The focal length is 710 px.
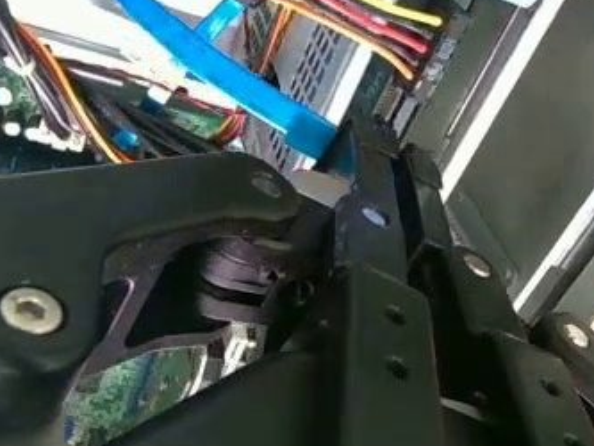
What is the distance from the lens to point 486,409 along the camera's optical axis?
9.3 cm

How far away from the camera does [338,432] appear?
0.228ft

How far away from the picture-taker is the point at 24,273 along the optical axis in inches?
2.93

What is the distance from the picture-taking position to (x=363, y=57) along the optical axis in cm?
18.6

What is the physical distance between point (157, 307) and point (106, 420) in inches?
14.59

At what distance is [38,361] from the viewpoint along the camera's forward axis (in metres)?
0.07

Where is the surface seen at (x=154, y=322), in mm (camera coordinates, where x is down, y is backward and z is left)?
(14, -104, 20)

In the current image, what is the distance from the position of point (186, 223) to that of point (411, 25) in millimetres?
99

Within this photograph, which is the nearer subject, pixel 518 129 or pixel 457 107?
pixel 457 107

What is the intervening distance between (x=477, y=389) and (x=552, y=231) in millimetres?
134

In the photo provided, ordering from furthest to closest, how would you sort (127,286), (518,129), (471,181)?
(471,181), (518,129), (127,286)

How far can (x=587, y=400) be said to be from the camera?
0.11 meters

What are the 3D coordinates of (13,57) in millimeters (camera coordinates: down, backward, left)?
(-55, -241, 95)

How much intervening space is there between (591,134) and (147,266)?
172 millimetres

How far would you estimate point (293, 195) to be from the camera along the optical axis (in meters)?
0.12

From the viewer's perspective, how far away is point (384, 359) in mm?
81

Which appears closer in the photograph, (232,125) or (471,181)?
(232,125)

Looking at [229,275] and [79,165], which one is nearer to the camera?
[229,275]

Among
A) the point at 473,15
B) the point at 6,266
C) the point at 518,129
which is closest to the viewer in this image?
the point at 6,266

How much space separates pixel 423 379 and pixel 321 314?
1.8cm

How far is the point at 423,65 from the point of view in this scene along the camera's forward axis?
0.17 m

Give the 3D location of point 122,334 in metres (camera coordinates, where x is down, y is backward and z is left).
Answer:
(0.015, -0.097, 0.024)

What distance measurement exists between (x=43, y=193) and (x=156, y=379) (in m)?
0.32
